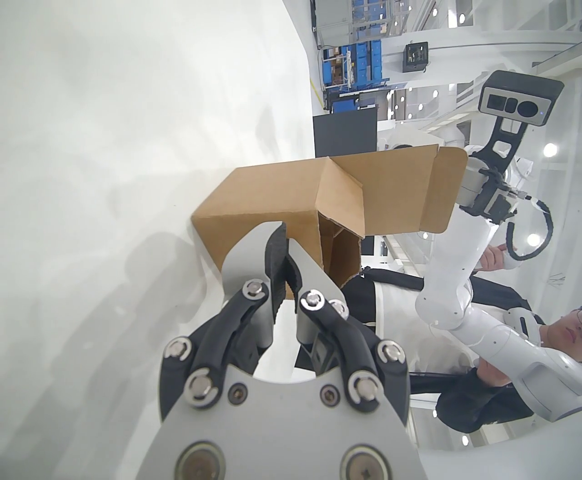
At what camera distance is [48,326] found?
6.9 centimetres

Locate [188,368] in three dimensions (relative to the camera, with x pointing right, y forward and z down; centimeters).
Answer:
(-2.9, 6.3, 3.8)

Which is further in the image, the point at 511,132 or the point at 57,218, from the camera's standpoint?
the point at 511,132

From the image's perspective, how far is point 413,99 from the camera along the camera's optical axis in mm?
6127

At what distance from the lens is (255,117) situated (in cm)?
23.7

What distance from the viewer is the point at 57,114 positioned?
7.2cm

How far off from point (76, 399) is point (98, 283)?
4.5 centimetres

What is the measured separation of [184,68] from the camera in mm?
134

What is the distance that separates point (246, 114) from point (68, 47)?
0.16m

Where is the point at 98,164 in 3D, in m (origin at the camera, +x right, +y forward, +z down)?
(-0.078, 0.087, -0.033)

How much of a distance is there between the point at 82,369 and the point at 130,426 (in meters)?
0.04

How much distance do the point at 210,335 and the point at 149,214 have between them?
77mm

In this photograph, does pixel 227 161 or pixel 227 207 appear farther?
pixel 227 161

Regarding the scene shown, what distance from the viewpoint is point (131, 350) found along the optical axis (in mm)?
99

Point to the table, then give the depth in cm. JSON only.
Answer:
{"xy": [112, 137], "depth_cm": 9.2}

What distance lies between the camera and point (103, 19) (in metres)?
0.08

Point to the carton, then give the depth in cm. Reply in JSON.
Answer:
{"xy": [273, 195], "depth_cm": 13.8}

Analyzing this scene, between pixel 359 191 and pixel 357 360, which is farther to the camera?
pixel 359 191

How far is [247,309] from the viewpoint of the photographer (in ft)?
0.26
